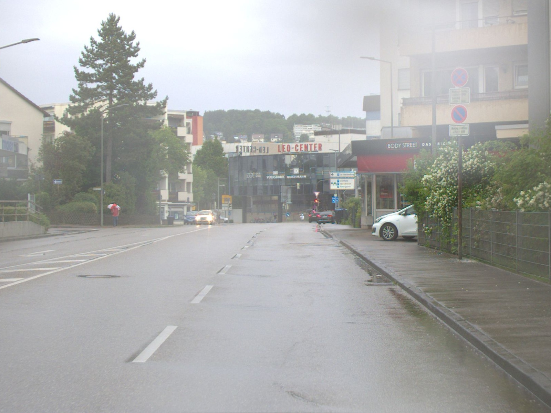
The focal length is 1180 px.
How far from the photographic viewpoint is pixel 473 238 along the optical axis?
26.3 m

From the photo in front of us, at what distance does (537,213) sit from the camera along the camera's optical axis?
19.6 m

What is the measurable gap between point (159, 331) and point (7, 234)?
35.2 m

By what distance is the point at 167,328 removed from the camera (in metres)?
13.0

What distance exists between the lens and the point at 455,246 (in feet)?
96.0

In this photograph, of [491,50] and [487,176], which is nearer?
[487,176]

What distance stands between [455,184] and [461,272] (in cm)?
724

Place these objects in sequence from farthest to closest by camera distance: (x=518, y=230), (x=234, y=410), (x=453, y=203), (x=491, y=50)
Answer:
(x=491, y=50) → (x=453, y=203) → (x=518, y=230) → (x=234, y=410)

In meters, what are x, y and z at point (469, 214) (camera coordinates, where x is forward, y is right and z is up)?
(25.44, 4.18, -0.18)

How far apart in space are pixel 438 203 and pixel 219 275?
10.2 meters

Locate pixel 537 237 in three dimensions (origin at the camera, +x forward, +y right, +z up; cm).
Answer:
(1948, 432, -51)

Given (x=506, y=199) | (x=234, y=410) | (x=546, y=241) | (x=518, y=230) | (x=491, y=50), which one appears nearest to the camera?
(x=234, y=410)

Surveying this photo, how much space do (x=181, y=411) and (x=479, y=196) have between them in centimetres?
2063

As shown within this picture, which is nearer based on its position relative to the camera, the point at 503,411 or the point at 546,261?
the point at 503,411

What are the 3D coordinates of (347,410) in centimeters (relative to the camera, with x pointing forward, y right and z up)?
(836, 51, -143)

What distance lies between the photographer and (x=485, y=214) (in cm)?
2506

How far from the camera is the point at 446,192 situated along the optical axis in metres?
29.1

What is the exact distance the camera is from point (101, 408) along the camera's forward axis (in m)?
8.26

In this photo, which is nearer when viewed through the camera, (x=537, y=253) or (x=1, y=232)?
(x=537, y=253)

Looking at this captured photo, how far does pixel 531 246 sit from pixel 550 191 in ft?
10.4

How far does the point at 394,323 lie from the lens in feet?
45.5

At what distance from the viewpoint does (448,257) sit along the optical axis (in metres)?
26.2

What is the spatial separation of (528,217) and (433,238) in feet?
45.5
